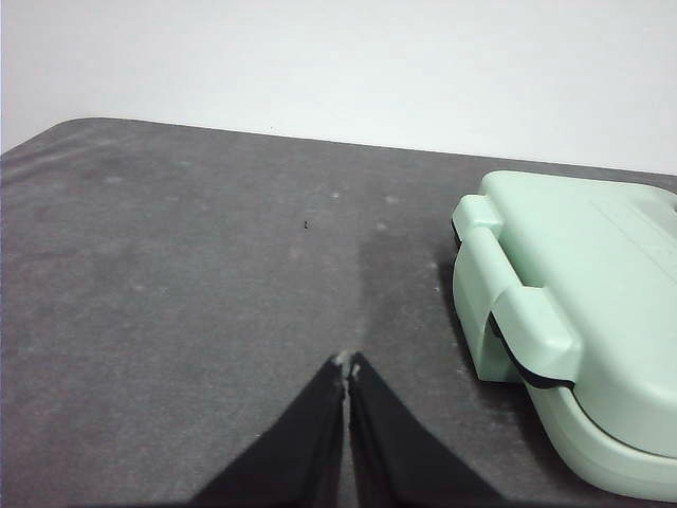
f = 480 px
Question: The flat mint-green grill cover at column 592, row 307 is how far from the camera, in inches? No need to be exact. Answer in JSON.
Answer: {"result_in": 9}

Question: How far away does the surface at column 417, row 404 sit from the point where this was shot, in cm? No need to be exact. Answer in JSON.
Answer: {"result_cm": 28}

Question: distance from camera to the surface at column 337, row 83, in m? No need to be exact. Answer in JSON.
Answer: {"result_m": 0.66}

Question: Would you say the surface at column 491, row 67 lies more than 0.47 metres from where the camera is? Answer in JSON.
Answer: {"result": true}

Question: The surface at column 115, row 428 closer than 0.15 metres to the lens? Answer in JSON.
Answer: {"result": false}

